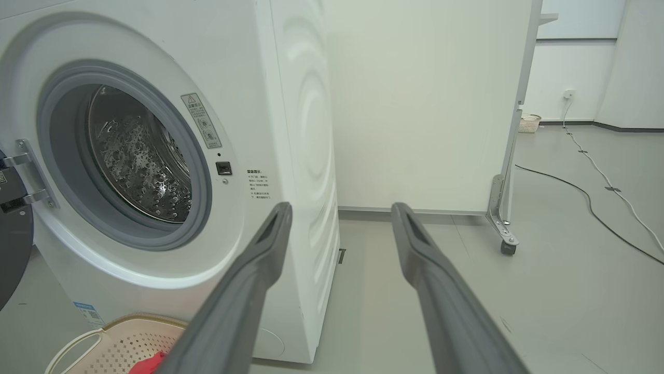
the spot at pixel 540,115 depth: 248.2 cm.
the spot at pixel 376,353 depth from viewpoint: 56.5 cm.
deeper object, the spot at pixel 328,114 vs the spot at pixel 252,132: The spot at pixel 328,114.
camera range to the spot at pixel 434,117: 83.6 cm.
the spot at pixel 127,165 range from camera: 57.0 cm.
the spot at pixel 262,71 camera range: 29.7 cm.
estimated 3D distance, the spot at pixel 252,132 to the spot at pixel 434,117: 69.3 cm.
